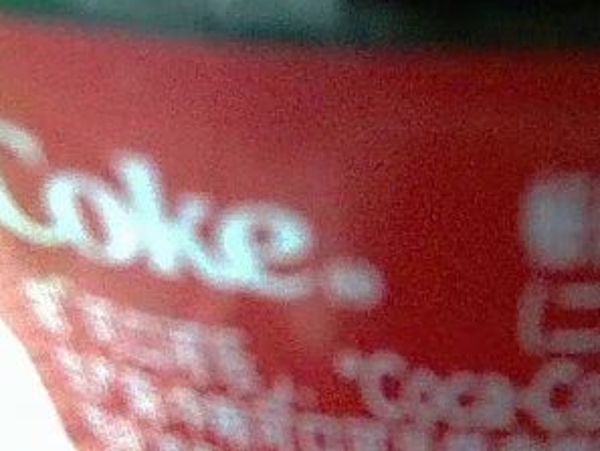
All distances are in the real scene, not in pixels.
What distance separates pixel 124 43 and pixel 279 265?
13 millimetres

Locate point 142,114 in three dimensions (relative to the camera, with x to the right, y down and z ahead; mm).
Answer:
(-7, -5, 39)

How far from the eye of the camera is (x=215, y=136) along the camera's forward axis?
39 mm

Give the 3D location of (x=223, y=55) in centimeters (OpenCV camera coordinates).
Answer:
(-0.3, -0.8, 3.7)

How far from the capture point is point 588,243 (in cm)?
3.7

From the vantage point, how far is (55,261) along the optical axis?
0.152 ft

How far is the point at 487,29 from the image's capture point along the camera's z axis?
1.35 inches

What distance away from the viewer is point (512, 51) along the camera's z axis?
34mm

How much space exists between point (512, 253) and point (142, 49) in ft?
0.07

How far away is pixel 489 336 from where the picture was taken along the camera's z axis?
4.0 centimetres

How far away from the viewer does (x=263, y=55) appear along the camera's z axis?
3.7cm

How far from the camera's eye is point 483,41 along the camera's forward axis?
34 millimetres

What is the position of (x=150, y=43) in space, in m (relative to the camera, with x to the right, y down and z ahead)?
(-0.007, -0.008, 0.038)

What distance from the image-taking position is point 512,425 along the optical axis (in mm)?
42
